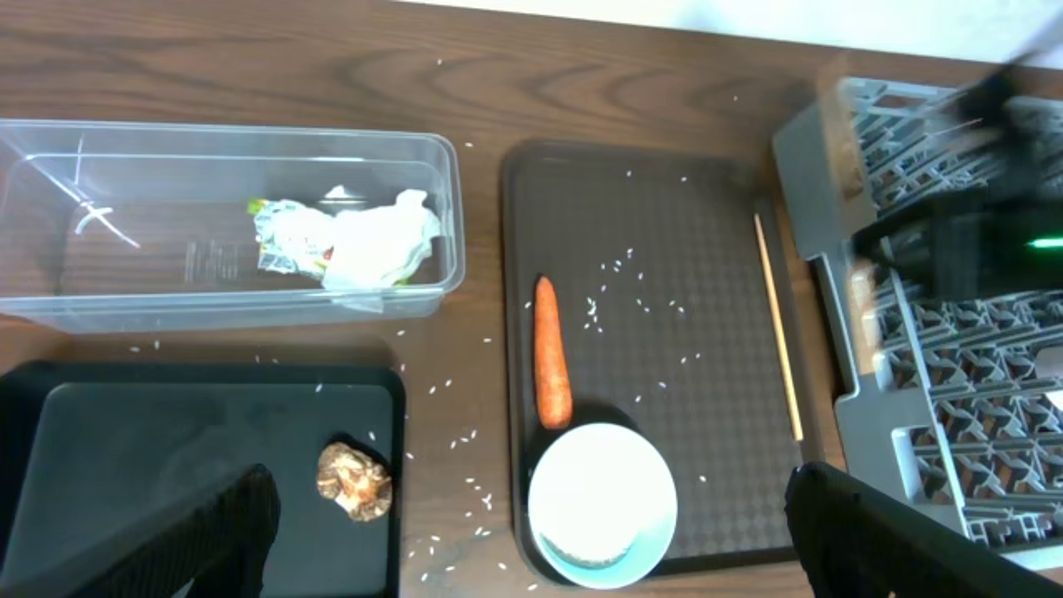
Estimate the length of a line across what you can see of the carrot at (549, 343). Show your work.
Physical size ≈ 13.4 cm
Opposite edges: (545, 277), (556, 427)
Size in pixels = sqrt((556 - 545)^2 + (427 - 277)^2) = 150 px
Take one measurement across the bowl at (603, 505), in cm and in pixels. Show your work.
Physical size ≈ 11.9 cm
Opposite edges: (529, 506), (676, 506)
Size in pixels = 676 - 529 = 147 px
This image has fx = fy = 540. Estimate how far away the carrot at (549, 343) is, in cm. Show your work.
Distance = focal length * physical size / size in pixels = 540 * 13.4 / 150 = 48.2 cm
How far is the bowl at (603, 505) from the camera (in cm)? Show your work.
Distance = focal length * physical size / size in pixels = 540 * 11.9 / 147 = 43.7 cm
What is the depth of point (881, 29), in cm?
69.3
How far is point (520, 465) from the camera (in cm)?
45.3
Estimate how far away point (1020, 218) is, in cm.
29.8
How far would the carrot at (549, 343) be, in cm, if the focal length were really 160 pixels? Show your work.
Distance = focal length * physical size / size in pixels = 160 * 13.4 / 150 = 14.3 cm
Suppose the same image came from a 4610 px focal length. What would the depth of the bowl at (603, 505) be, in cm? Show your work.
Distance = focal length * physical size / size in pixels = 4610 * 11.9 / 147 = 373.2 cm
